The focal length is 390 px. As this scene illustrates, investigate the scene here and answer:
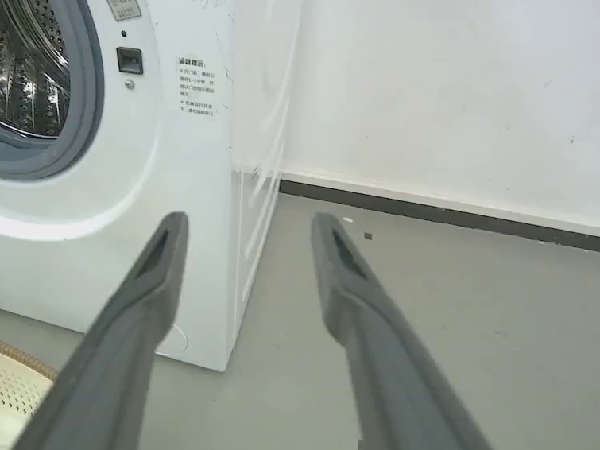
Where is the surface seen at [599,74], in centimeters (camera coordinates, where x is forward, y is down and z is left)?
(75.2, -27.1, -53.4)

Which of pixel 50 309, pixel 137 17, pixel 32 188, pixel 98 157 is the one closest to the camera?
pixel 137 17

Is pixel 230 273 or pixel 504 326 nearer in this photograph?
pixel 230 273

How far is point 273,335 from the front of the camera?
69.1cm

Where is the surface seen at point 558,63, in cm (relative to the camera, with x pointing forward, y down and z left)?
(74.7, -29.1, -46.0)

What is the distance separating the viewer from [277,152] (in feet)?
2.506

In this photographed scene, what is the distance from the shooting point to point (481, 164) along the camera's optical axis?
882mm

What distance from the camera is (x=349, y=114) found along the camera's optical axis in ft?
2.773

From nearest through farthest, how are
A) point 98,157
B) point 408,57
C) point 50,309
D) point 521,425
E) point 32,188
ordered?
point 98,157 → point 32,188 → point 50,309 → point 521,425 → point 408,57

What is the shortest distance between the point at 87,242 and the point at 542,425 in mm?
708

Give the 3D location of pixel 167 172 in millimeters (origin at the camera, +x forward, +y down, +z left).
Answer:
(364, -50, 129)

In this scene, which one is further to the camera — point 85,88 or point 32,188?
point 32,188

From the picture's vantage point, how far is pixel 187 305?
49.9cm

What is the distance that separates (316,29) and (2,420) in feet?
2.728

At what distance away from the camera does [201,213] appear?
1.285 ft

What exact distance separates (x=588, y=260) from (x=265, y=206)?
751 millimetres

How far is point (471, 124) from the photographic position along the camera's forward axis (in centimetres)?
82.9

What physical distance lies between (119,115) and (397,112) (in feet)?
2.028

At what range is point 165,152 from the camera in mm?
349

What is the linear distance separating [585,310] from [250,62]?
83.0cm

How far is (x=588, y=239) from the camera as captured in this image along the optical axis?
96.2 centimetres

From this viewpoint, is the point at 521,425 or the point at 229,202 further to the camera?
the point at 521,425

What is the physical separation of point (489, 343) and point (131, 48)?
737 millimetres
